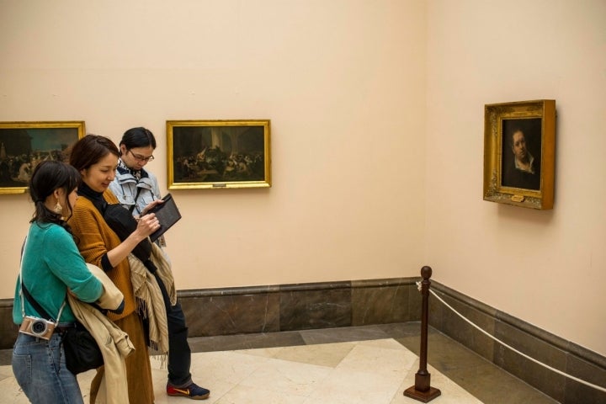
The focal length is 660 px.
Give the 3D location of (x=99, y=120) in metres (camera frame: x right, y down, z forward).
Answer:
(-2.43, -0.97, 7.83)

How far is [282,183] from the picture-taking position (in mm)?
8367

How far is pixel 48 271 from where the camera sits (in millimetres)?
3816

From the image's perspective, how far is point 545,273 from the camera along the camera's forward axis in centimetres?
637

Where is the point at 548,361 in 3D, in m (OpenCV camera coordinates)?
(2.34, 1.52, 6.27)

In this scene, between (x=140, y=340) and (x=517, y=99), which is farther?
(x=517, y=99)

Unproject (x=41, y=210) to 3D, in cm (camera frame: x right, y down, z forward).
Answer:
(-150, 5, 376)

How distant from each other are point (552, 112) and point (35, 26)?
5747mm

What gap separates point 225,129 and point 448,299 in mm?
3464

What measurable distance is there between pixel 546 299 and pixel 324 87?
376 cm

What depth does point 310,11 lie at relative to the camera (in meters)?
8.24

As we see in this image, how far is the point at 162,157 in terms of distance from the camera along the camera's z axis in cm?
803

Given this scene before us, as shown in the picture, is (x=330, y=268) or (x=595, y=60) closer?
(x=595, y=60)

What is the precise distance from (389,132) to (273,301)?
8.75 feet

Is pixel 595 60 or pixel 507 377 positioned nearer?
pixel 595 60

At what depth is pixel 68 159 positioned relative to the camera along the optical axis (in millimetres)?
4527

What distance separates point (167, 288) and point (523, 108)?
378cm

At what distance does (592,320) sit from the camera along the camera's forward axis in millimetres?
5781

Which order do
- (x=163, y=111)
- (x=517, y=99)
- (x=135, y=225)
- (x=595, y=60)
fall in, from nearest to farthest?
1. (x=135, y=225)
2. (x=595, y=60)
3. (x=517, y=99)
4. (x=163, y=111)

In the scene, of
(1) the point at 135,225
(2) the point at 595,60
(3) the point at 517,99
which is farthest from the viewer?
(3) the point at 517,99

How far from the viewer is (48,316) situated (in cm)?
384

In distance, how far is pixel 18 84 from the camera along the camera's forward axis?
25.0ft

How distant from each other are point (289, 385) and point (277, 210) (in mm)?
2453
